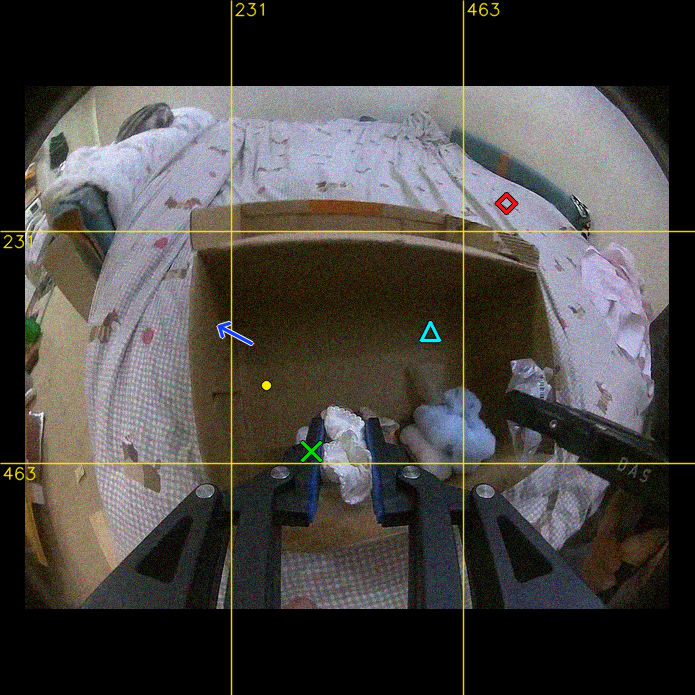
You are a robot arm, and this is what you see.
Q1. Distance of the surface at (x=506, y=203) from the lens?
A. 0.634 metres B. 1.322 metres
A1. A

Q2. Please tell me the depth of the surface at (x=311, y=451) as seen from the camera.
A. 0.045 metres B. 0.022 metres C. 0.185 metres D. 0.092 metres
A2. D

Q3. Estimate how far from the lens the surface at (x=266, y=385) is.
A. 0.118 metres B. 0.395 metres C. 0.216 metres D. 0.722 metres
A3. C

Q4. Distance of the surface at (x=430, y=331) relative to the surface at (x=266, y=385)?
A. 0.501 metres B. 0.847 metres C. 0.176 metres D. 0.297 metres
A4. C

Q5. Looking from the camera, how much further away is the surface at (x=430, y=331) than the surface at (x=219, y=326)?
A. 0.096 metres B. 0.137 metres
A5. A

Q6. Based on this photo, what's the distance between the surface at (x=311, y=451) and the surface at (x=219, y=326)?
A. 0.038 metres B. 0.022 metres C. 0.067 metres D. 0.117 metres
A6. D

